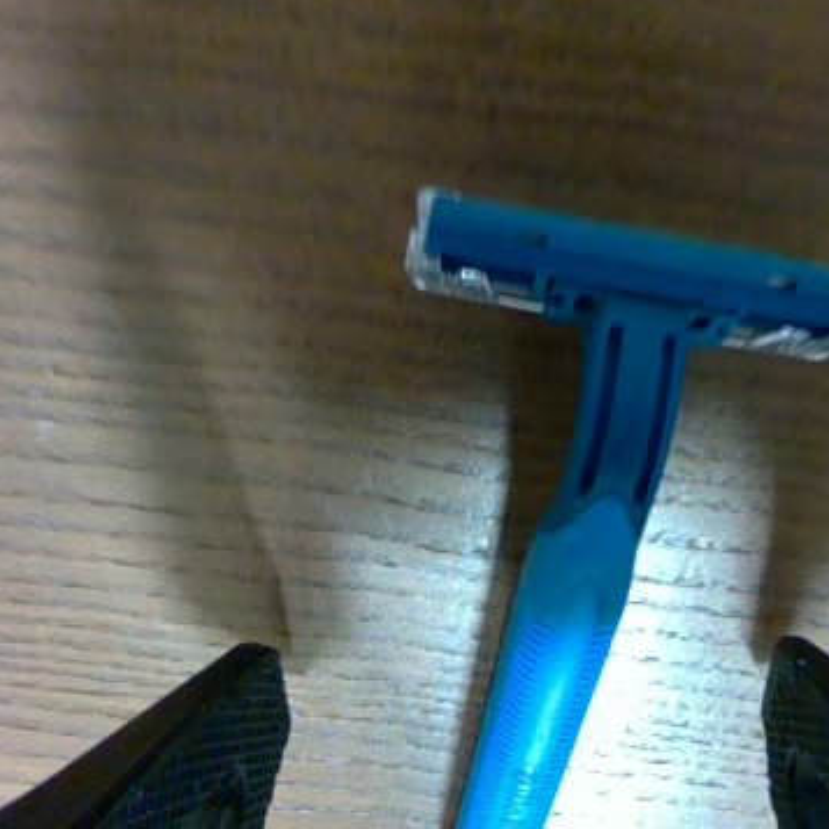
The straight-line distance between the gripper tips and the blue razor located at 604,495 is 3.8 cm.
